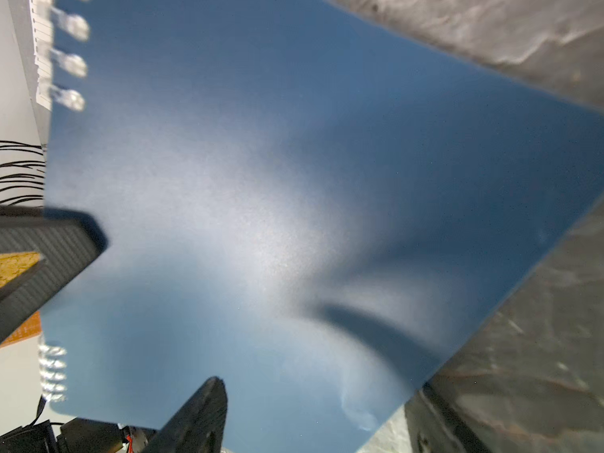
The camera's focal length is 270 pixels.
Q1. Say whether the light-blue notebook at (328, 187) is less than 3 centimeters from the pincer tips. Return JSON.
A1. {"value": false}

